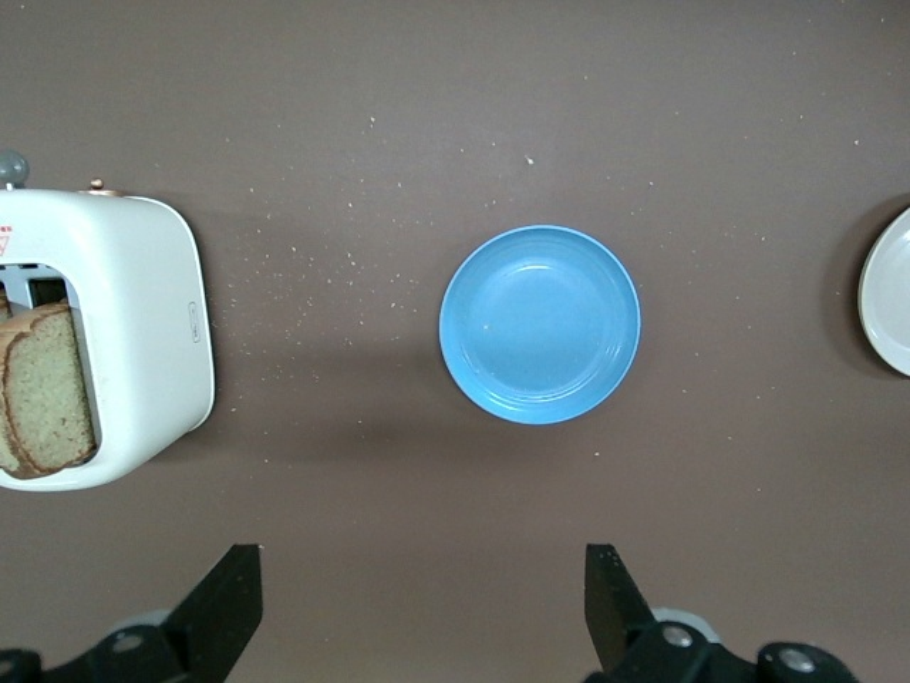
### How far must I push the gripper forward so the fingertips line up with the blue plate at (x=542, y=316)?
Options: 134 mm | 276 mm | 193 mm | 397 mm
397 mm

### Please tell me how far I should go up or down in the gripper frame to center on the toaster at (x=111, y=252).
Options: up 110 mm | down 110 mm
up 110 mm

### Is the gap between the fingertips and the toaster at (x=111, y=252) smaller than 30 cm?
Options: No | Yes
No

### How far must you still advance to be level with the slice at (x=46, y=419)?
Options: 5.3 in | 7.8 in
7.8 in

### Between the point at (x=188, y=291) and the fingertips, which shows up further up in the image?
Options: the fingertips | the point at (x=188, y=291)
the point at (x=188, y=291)

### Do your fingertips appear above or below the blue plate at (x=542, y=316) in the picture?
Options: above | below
below

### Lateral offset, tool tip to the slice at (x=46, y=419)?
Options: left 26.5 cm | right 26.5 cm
left 26.5 cm

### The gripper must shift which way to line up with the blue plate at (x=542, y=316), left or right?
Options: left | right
right

